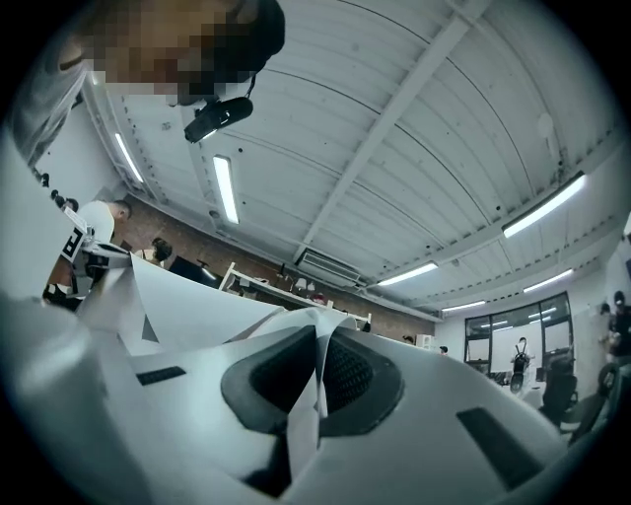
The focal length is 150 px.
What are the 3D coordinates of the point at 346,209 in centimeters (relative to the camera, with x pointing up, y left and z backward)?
(58.6, -39.2, -193.0)

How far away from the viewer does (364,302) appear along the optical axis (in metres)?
3.798

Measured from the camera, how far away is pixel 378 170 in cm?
134.8

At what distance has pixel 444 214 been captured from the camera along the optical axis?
1489mm

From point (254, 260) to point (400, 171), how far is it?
313.9cm

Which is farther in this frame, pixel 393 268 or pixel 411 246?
pixel 393 268

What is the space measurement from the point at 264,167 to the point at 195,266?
7.467 ft

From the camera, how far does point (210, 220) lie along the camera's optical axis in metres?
3.064

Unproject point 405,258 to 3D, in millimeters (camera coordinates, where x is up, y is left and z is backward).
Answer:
(-101, -1609, -2482)

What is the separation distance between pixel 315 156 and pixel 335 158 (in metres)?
0.208

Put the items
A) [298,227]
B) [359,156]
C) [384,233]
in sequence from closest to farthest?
[359,156]
[384,233]
[298,227]

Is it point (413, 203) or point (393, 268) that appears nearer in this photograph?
point (413, 203)

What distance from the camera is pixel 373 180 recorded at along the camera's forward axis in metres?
1.461

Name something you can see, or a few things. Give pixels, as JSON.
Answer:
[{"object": "tablecloth", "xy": [187, 296]}]

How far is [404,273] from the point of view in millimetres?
2187

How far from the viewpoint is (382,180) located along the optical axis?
1437 millimetres

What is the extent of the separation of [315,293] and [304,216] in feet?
6.225

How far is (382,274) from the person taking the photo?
3207 millimetres
